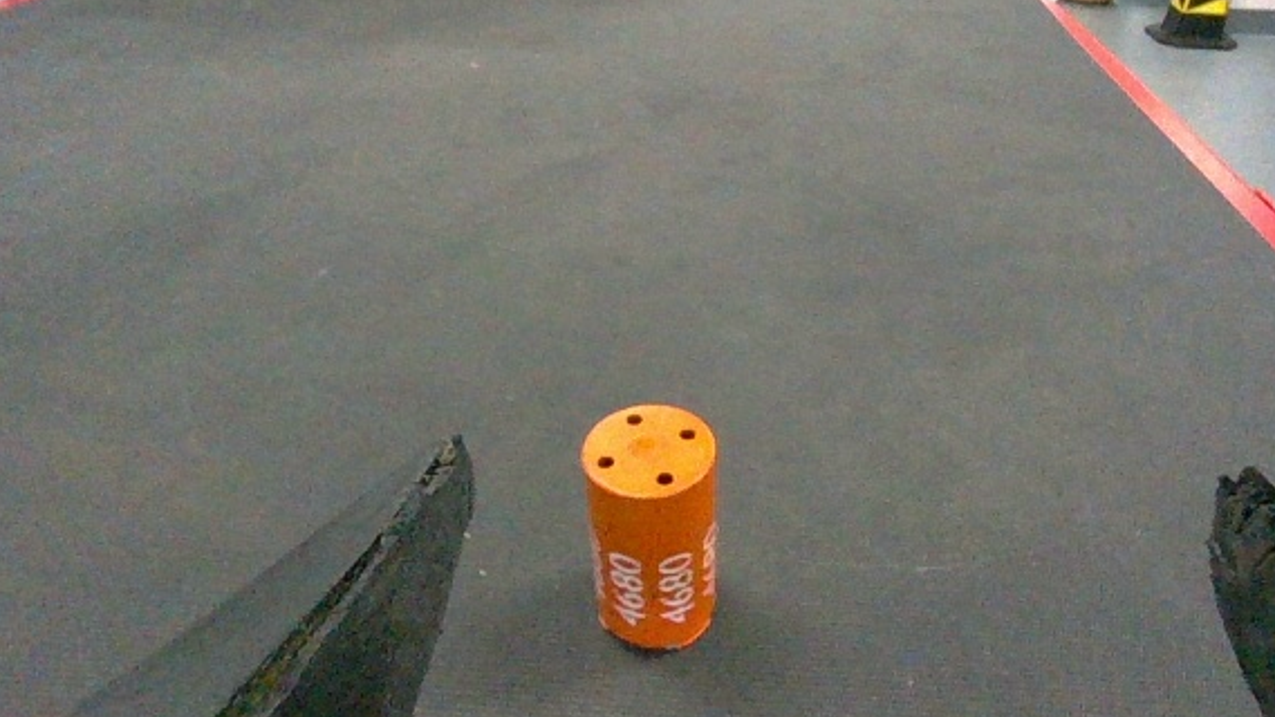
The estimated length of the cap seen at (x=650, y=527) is 3.5 inches.
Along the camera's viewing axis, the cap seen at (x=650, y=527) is 11.4 inches out.
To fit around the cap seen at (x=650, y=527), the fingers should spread 1.7 inches.
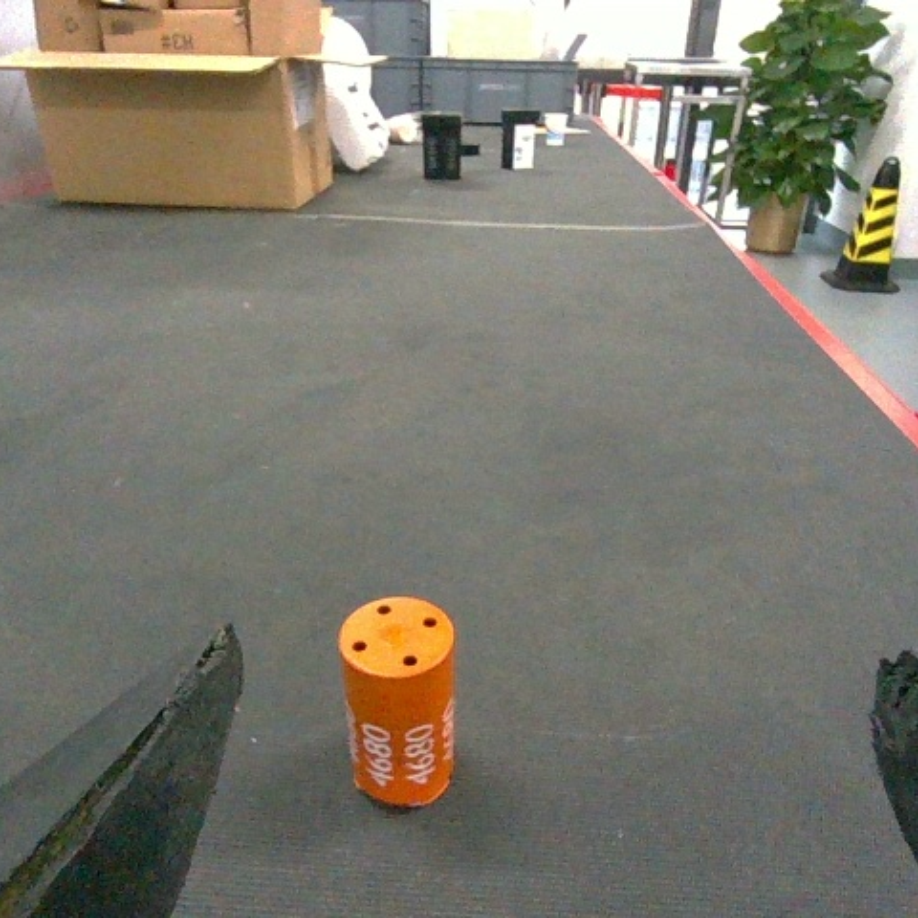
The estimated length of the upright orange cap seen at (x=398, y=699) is 3.5 inches.
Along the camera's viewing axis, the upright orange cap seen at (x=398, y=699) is 11.4 inches out.
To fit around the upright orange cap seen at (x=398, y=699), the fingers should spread 1.7 inches.
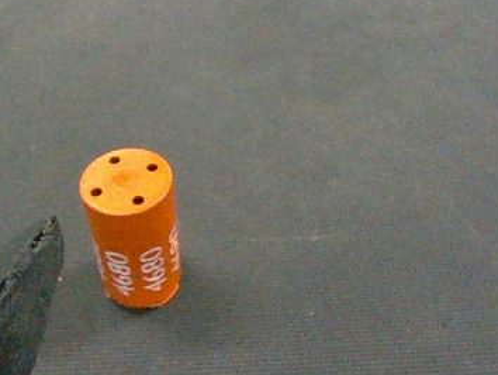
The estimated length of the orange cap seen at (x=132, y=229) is 3.5 inches.
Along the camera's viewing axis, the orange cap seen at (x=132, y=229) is 10.4 inches out.
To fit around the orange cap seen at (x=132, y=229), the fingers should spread 1.7 inches.
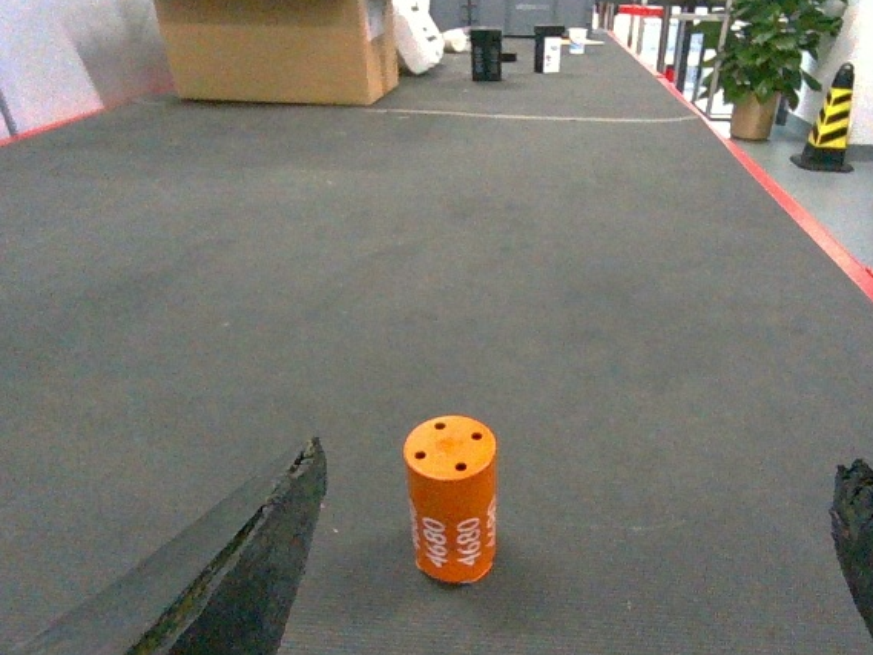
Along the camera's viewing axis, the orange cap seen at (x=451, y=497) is 11.4 inches out.
